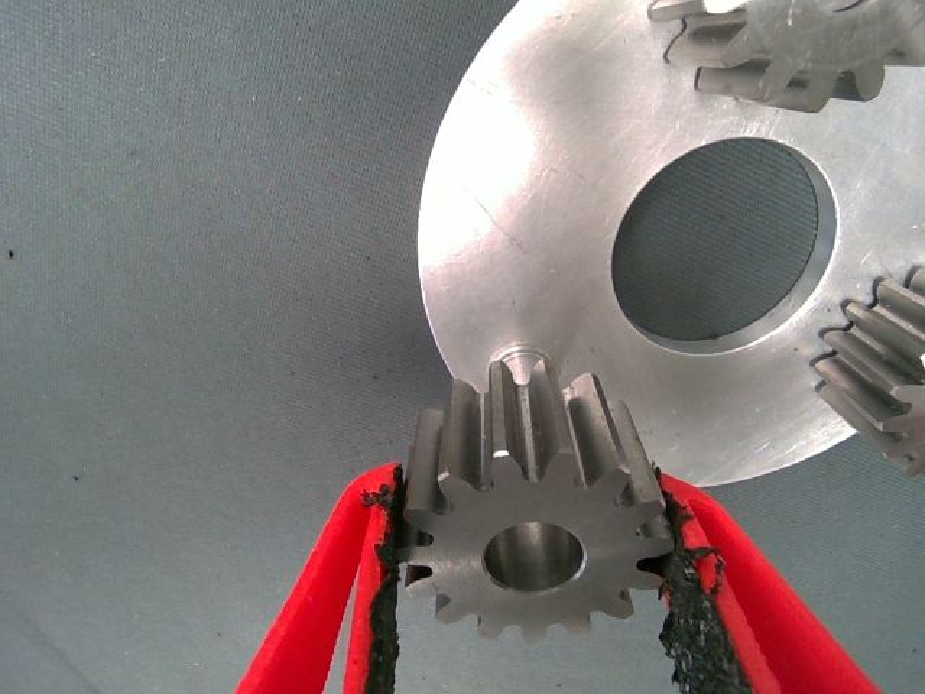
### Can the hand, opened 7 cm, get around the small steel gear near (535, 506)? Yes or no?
yes

